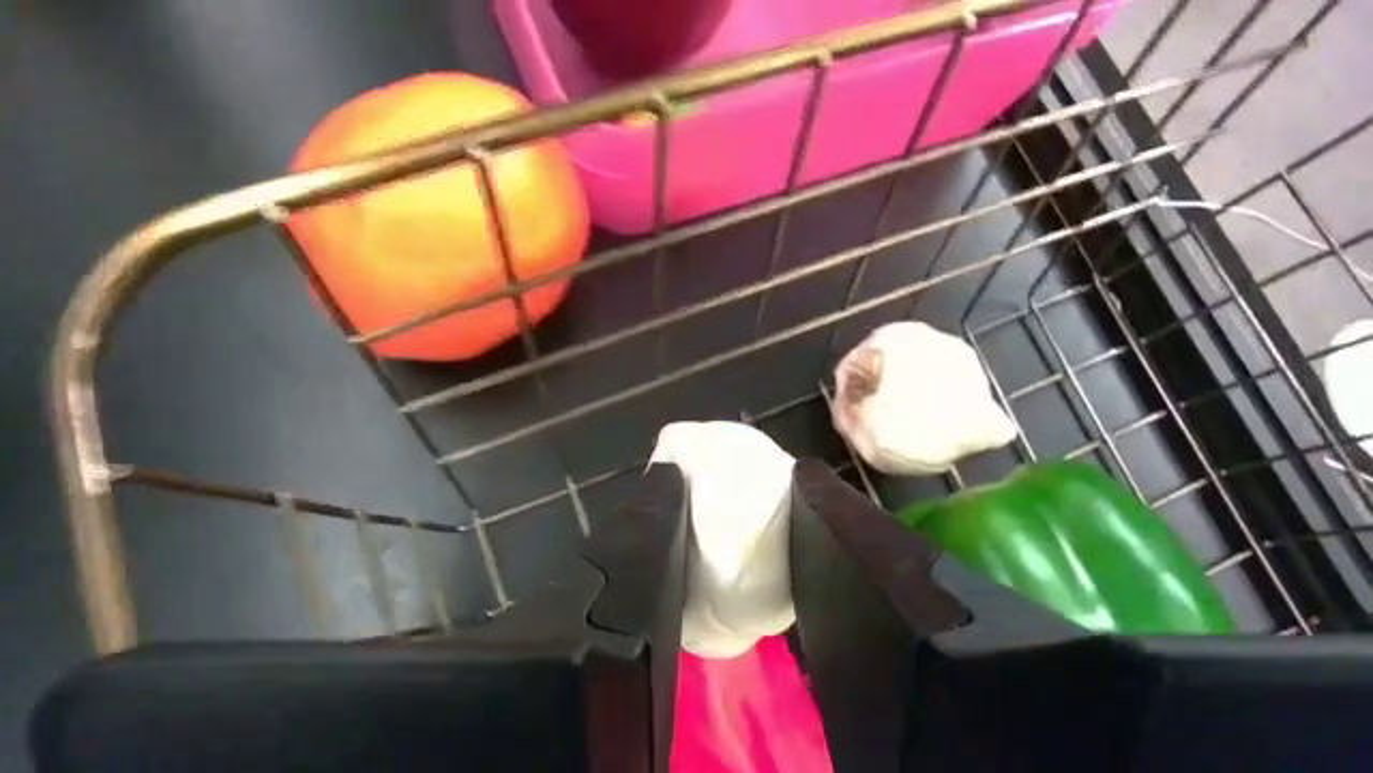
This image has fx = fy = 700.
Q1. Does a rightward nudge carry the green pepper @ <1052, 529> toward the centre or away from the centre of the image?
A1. Away from the centre

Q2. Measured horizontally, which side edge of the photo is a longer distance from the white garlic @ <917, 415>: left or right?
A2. Left

